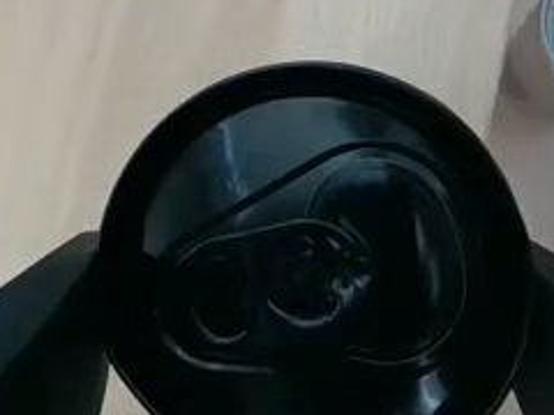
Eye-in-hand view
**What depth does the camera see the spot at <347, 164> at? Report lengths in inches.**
3.7 in.

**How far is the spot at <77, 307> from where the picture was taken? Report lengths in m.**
0.085 m.

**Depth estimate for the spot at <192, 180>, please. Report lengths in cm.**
9.4 cm.

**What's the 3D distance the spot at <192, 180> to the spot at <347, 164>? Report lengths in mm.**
19 mm.

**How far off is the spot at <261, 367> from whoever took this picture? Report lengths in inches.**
3.7 in.

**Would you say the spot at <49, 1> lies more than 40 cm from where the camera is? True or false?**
False.

